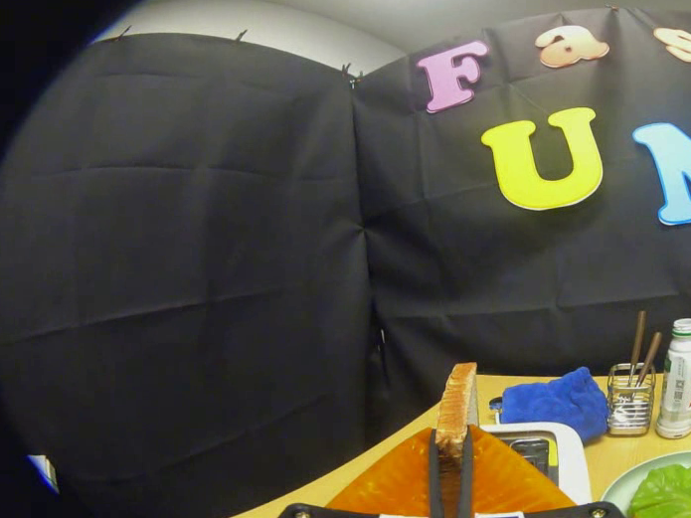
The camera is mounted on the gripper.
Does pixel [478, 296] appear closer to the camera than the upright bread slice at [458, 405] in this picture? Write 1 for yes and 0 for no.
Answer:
0
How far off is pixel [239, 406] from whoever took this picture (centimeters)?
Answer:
75.0
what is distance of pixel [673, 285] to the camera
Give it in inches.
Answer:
17.3
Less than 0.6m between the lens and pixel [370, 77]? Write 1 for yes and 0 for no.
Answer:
0
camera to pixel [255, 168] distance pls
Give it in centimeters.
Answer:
91.3
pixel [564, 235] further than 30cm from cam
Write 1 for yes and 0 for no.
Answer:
1
